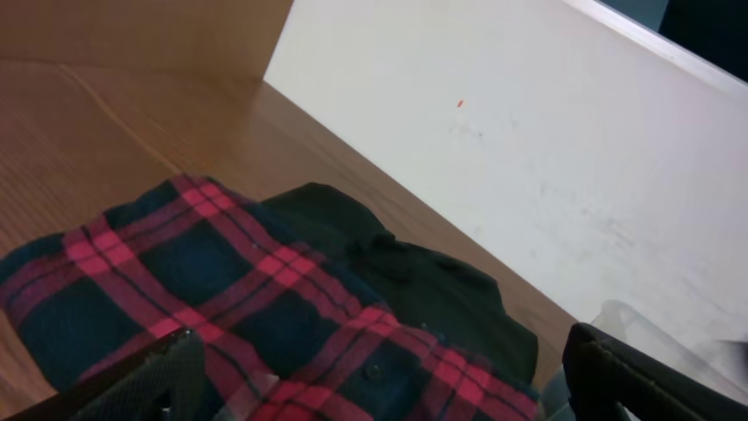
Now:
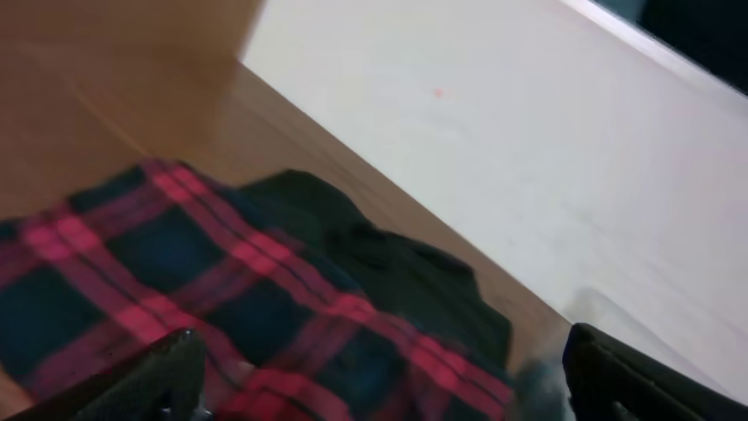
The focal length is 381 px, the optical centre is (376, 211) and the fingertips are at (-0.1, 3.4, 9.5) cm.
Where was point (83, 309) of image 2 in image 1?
[119, 321]
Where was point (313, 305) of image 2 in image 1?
[337, 318]
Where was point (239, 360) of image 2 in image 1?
[265, 372]
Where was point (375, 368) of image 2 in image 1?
[399, 382]
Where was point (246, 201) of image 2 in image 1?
[269, 215]
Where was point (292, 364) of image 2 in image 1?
[317, 376]
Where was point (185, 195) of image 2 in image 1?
[212, 210]
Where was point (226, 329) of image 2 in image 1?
[252, 341]
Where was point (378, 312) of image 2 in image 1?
[401, 325]
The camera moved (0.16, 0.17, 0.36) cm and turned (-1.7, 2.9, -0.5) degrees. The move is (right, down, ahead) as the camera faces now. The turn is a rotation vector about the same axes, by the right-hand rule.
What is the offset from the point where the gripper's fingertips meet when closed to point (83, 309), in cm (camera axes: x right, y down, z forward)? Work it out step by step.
Same point in image 1: (119, 321)
Lens distortion: small
Corrected for the turn = (119, 321) rotated by (1.7, -2.9, 0.5) degrees = (91, 310)
Shift in x = 91 - 83 = 8 px, too small to triangulate
Depth by eye ≈ 20.0 cm
Right of the camera ≈ -15.6 cm
Down from the camera ≈ 5.2 cm
Offset = (right, down, depth) - fingertips = (-15.6, 5.2, 20.0) - (-0.1, 3.4, 9.5) = (-15.5, 1.8, 10.5) cm
Between the fingers? no
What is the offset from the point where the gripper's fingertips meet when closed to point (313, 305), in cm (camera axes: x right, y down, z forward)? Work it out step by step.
Same point in image 1: (337, 318)
Lens distortion: small
Corrected for the turn = (337, 318) rotated by (1.7, -2.9, 0.5) degrees = (317, 306)
Shift in x = 317 - 313 = 4 px, too small to triangulate
Depth by eye ≈ 24.5 cm
Right of the camera = (x - centre x) × depth / focal length = (313 - 376) × 24.5 / 381 = -4.1 cm
Down from the camera = (y - centre y) × depth / focal length = (305 - 211) × 24.5 / 381 = 6.0 cm
Offset = (right, down, depth) - fingertips = (-4.1, 6.0, 24.5) - (-0.1, 3.4, 9.5) = (-4.0, 2.6, 15.0) cm
Between the fingers? no
